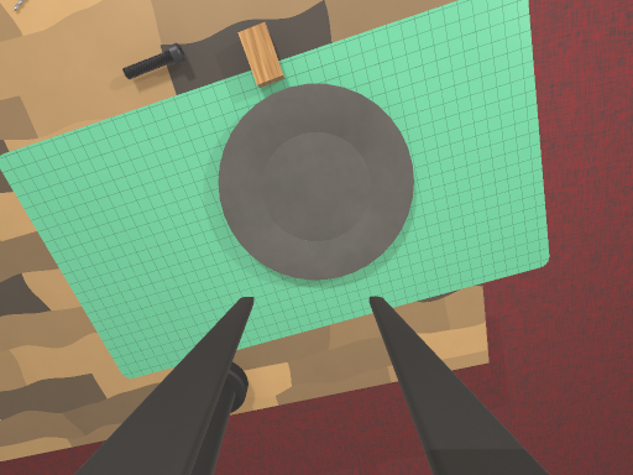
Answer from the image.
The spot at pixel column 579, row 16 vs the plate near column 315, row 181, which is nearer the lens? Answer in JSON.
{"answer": "plate near column 315, row 181"}

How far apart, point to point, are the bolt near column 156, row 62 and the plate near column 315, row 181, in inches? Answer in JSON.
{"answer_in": 8.4}

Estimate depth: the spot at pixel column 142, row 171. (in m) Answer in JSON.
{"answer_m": 0.380}

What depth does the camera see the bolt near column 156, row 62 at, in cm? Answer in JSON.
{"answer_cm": 33.4}

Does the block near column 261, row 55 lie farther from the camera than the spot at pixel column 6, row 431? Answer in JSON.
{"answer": false}

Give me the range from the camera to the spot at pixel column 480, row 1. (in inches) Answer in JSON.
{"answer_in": 13.2}

